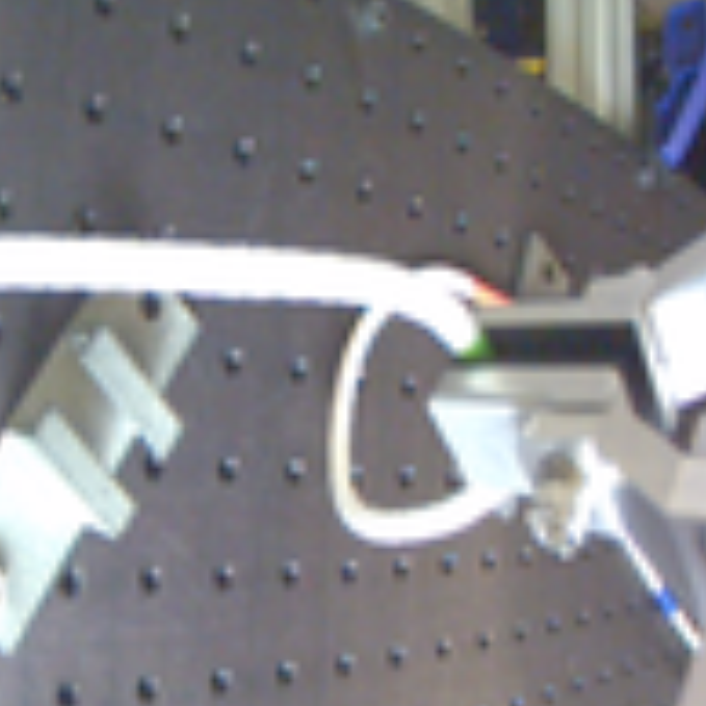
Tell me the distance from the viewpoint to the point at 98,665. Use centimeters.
approx. 20.3 centimeters
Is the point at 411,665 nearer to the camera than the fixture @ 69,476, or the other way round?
the fixture @ 69,476
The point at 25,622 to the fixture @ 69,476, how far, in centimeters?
approx. 3.9 centimeters
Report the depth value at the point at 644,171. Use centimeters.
approx. 40.3 centimeters
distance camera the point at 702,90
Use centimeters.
approx. 40.1 centimeters
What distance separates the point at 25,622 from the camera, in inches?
approx. 7.4 inches
